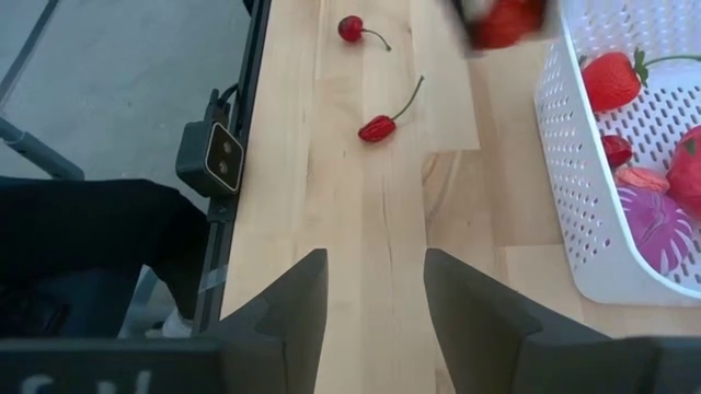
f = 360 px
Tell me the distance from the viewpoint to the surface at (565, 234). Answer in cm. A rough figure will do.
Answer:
23 cm.
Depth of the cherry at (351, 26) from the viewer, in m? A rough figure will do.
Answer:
0.33 m.
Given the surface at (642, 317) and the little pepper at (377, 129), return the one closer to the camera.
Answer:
The surface at (642, 317).
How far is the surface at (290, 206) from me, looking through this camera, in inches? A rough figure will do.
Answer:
11 in.
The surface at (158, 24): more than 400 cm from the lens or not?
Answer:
No.
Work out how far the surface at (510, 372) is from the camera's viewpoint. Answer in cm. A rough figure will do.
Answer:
6 cm.
